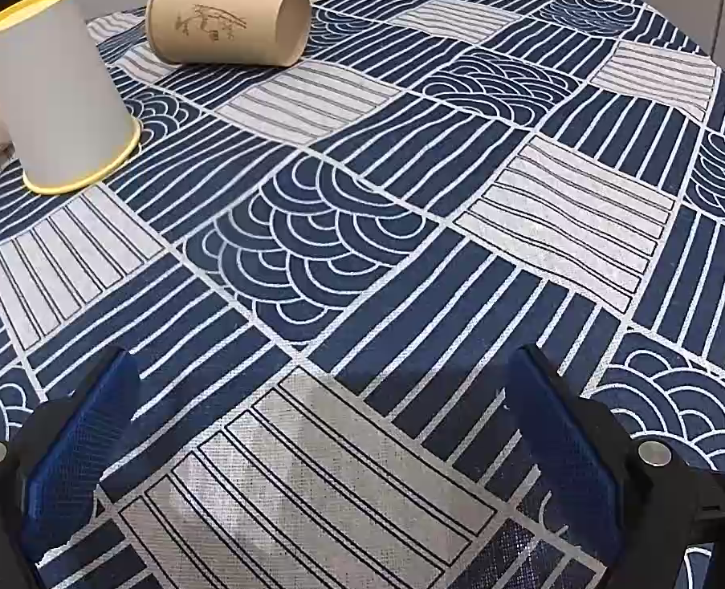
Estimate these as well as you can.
What is the Euclidean distance between the brown cup seen at (230, 17) and the surface at (17, 495), in cm? Reply in plain English.

approx 26.3 cm

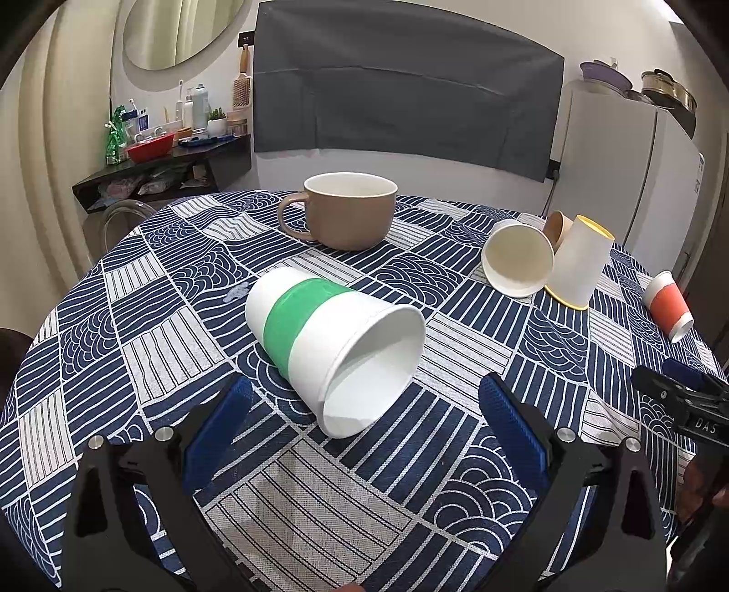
What is the Euclidean distance between the surface at (194, 379) and the worktop seen at (136, 318), in cm? Reply in plain English.

approx 10.1 cm

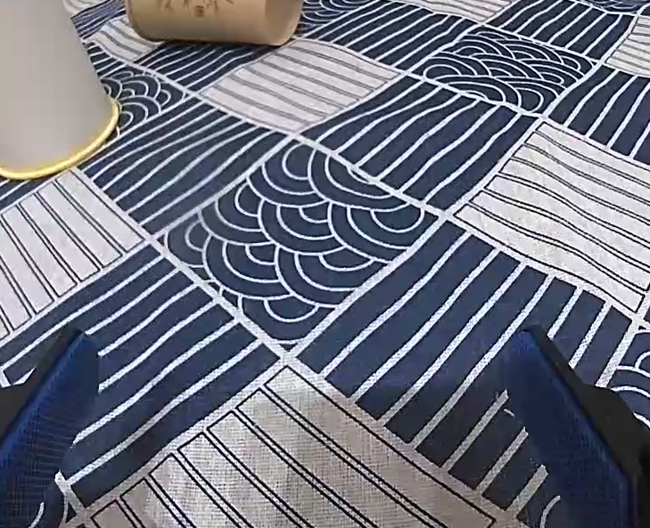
What is the Euclidean distance between the surface at (341, 458) and the surface at (271, 450), in cm? Reply in plain English.

approx 1.8 cm

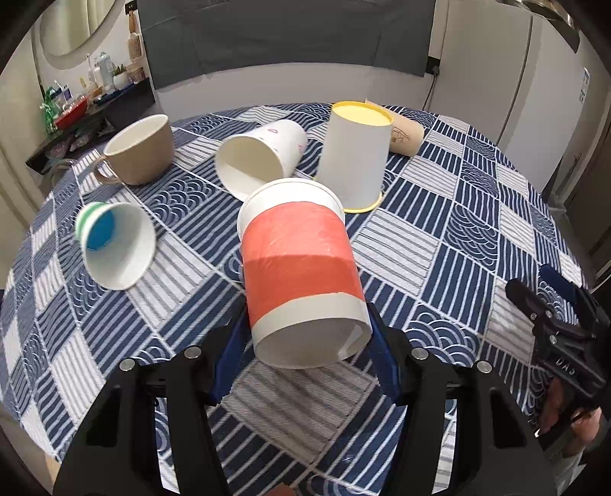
What is the Euclidean distance between the surface at (238, 128) and the brown paper cup seen at (406, 135), in cm? Reply in plain English.

approx 26.1 cm

